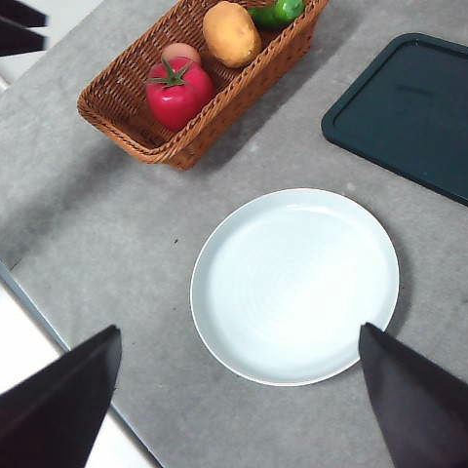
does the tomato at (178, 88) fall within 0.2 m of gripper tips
no
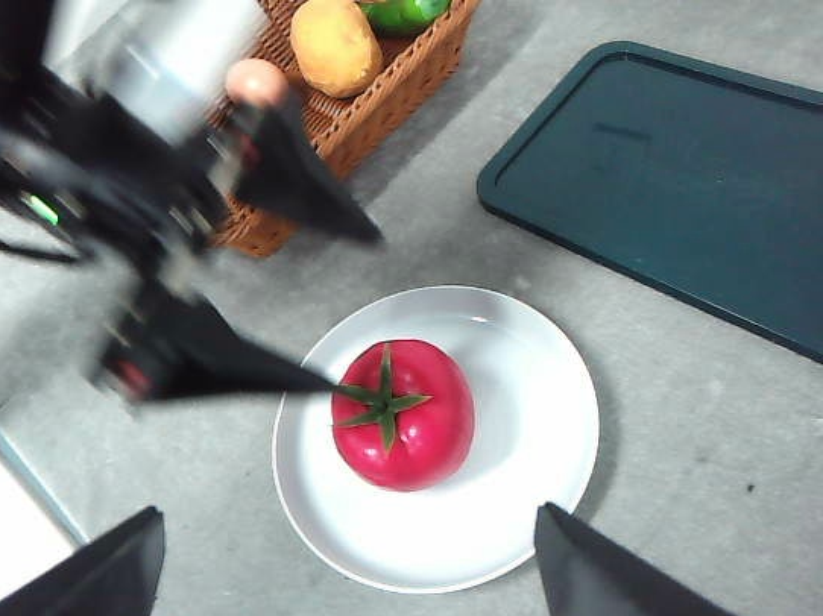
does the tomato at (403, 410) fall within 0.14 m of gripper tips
no
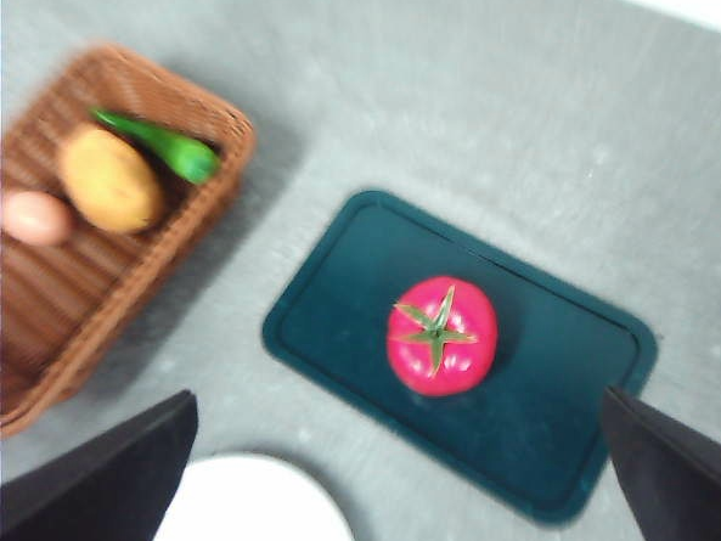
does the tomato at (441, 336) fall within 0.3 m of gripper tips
yes
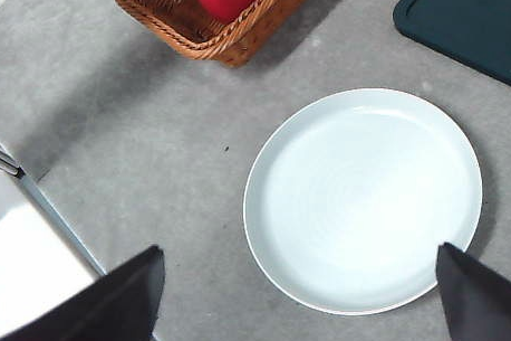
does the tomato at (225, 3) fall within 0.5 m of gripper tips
yes
